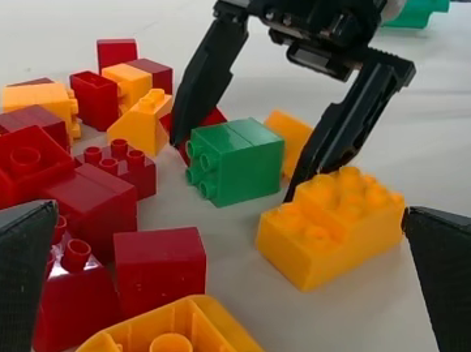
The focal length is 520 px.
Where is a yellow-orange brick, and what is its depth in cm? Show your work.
Position in the image: (333, 224)
Edge pixels: (266, 258), (393, 191)
Apparent span = sqrt((393 - 266)^2 + (258 - 191)^2) = 144 px
Real span: about 6.2 cm
Distance = focal length * real span / apparent span = 520 * 6.2 / 144 = 22.4 cm
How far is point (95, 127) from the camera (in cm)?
33.3
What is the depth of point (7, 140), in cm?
22.5
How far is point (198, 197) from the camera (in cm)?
27.2
